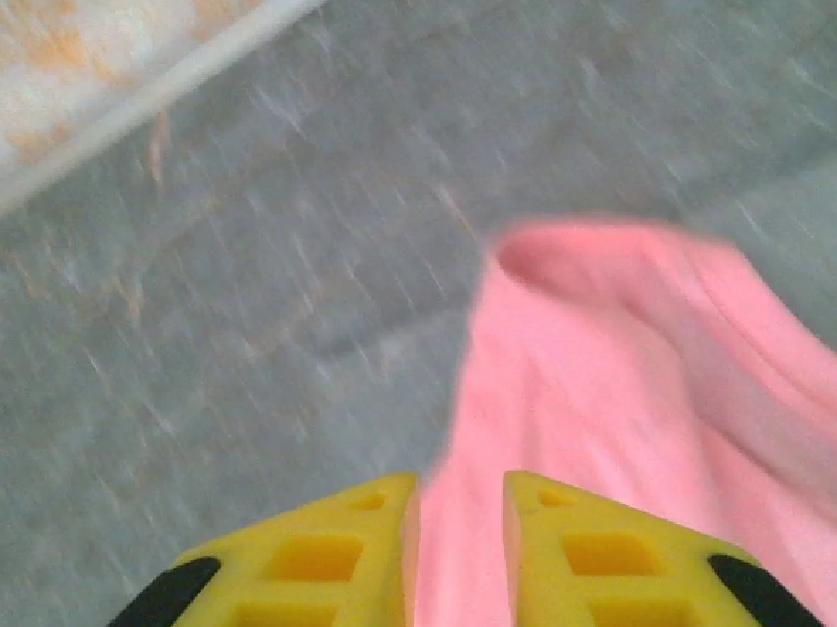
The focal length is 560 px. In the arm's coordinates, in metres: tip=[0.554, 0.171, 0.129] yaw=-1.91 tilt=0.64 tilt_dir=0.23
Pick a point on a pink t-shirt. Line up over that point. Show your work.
Pink t-shirt: at (609, 378)
Going straight down, the gripper lands at: (575, 412)
Offset right in the picture ~ 0.012 m
Offset up in the picture ~ 0.012 m
Picture right, in the arm's axes = (cos(yaw), sin(yaw)) = (cos(-1.91), sin(-1.91)) = (-0.333, -0.943)
Picture up, in the arm's axes = (-sin(yaw), cos(yaw)) = (0.943, -0.333)
Move = offset right * picture right + offset up * picture up = 0.012 * (-0.333, -0.943) + 0.012 * (0.943, -0.333) = (0.007, -0.015) m
New position = tip + move = (0.554, 0.171) + (0.007, -0.015) = (0.561, 0.156) m
Distance to move = sqrt(0.007**2 + (-0.015)**2) = 0.017 m
Lined up before the move (within 0.02 m)? 0.017 < 0.02, so yes
